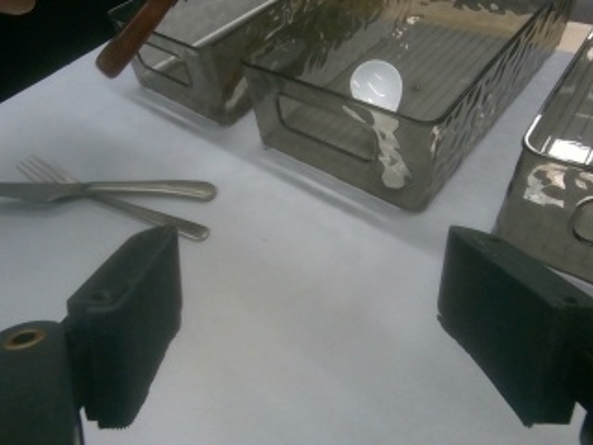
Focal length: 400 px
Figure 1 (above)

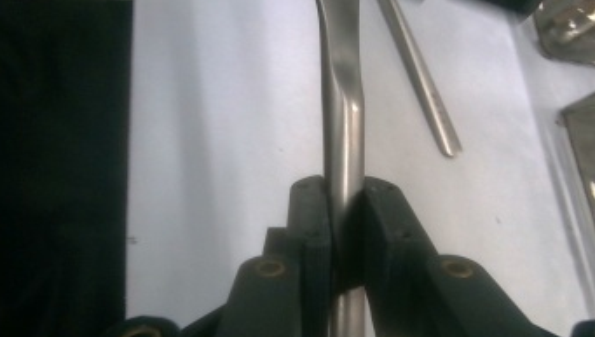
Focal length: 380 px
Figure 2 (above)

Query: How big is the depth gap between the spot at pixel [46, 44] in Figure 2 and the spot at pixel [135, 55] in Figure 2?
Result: 3.6cm farther.
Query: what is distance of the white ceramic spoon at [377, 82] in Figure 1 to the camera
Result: The depth is 34.4cm.
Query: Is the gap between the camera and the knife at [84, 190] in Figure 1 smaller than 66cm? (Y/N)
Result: Y
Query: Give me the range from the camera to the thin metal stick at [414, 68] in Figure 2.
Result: About 22.0cm.
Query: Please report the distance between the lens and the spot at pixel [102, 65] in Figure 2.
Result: The spot at pixel [102, 65] in Figure 2 sits about 21.4cm away.
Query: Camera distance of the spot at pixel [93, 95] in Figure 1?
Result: The spot at pixel [93, 95] in Figure 1 sits about 43.2cm away.
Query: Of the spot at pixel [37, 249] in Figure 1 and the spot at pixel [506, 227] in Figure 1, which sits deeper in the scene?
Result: It would be the spot at pixel [37, 249] in Figure 1.
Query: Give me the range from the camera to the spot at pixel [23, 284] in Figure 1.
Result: About 27.9cm from the camera.
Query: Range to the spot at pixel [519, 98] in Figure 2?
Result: Its depth is about 24.4cm.
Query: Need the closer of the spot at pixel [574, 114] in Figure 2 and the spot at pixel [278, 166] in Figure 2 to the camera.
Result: Pretty sure it's the spot at pixel [278, 166] in Figure 2.
